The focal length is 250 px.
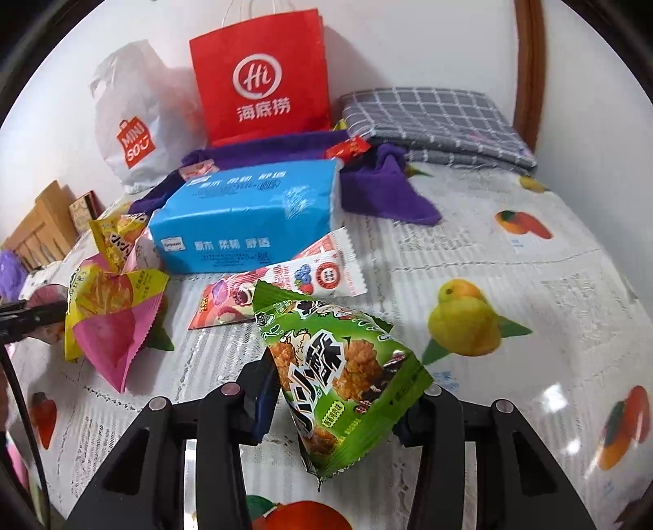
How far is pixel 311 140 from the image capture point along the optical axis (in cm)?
37.4

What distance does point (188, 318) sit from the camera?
0.164 meters

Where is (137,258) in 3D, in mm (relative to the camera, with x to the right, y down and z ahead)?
(-163, -16, 165)

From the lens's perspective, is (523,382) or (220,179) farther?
(220,179)

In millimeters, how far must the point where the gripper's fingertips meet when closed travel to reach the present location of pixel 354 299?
46

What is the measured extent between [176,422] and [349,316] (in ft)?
0.236

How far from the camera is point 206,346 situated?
14.6 cm

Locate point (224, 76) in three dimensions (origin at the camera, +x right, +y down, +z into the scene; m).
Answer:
(-0.182, -0.342, 0.295)

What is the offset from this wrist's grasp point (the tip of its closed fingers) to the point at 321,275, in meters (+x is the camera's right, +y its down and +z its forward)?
(-0.007, -0.038, 0.011)

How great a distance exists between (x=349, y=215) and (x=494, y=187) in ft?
0.737

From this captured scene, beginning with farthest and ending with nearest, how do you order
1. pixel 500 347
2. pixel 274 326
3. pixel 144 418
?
pixel 500 347
pixel 274 326
pixel 144 418

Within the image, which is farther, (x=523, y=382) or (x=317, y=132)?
(x=317, y=132)

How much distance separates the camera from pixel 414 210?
0.728ft

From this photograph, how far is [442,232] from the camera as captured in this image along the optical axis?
0.699 feet

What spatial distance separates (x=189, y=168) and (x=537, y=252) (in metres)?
0.463

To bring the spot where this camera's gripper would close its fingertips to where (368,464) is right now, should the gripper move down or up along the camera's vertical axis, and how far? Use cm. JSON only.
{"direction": "down", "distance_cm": 5.1}

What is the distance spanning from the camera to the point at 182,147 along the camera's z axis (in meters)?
0.373

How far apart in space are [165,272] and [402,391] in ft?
0.723

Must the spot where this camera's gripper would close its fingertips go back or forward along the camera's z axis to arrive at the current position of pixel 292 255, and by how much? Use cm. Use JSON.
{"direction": "forward", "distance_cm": 4.8}

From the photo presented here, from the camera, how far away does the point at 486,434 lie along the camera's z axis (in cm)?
5.9

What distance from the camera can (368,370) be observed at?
6.9 cm

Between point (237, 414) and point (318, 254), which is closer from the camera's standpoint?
point (237, 414)

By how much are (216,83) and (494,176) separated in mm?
486

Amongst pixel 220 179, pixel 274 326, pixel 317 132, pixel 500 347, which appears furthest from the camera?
pixel 317 132

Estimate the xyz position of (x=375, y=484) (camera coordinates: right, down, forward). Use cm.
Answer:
(2.0, 9.6, 8.6)

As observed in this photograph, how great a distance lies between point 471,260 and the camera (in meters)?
0.184

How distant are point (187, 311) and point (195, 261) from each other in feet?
0.143
